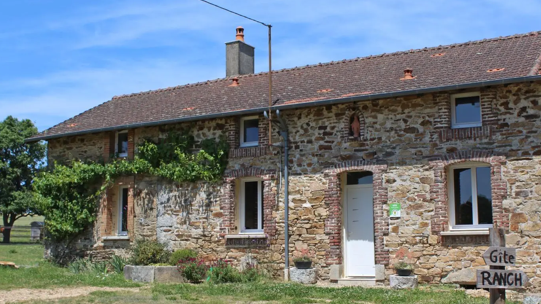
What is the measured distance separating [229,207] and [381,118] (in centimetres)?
435

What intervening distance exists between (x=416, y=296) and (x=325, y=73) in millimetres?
7478

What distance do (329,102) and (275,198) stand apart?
266 centimetres

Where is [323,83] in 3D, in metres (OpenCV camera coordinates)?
(1.33, -1.73, 16.19)

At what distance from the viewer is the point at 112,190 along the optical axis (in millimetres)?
18181

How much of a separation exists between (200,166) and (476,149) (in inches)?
264

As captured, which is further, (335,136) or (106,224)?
(106,224)

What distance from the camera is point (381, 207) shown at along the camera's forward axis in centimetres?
1388

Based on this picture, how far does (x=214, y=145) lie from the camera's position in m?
16.0

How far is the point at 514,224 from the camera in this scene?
40.9 feet

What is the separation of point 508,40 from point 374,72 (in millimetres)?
3271

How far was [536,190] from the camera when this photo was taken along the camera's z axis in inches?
485

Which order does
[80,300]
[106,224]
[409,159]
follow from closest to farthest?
[80,300] < [409,159] < [106,224]

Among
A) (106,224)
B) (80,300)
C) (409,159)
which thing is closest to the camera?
(80,300)

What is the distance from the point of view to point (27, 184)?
39.9 meters

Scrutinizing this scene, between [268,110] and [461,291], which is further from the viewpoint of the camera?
[268,110]

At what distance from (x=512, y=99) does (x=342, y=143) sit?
3714 mm

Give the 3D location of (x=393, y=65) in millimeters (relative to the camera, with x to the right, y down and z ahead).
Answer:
(3090, -2161, 16069)

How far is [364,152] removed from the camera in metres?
14.2

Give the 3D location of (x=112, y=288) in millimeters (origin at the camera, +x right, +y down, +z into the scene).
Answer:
(-3320, 2866, 13546)

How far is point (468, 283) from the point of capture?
41.8 ft

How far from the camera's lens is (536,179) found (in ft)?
40.4

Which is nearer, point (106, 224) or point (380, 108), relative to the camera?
point (380, 108)
